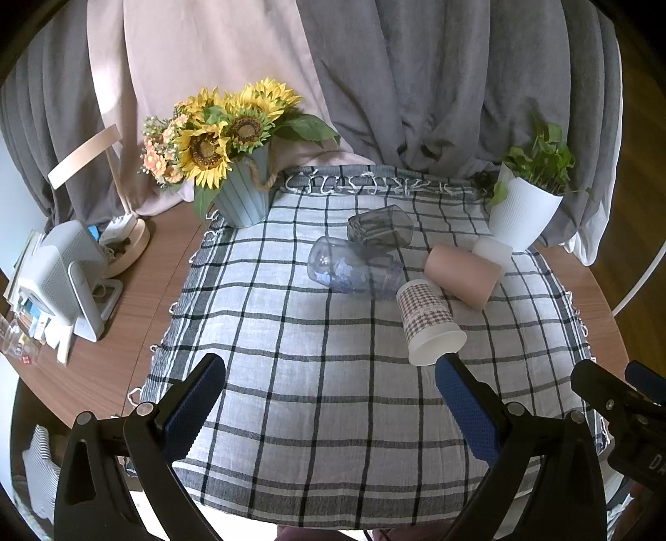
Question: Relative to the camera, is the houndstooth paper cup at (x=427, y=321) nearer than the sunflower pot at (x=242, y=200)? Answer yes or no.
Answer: Yes.

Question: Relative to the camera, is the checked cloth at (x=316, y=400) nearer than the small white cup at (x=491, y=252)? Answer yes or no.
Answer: Yes.

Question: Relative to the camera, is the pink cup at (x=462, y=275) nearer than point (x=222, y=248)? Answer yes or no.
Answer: Yes.

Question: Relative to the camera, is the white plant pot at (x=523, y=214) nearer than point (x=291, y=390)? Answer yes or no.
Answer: No.

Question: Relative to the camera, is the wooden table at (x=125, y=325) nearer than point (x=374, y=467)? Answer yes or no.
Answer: No.

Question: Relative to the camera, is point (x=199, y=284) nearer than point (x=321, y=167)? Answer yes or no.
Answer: Yes.

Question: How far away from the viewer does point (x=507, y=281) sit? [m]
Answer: 0.375 m.

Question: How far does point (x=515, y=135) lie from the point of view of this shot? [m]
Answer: 0.388 m.

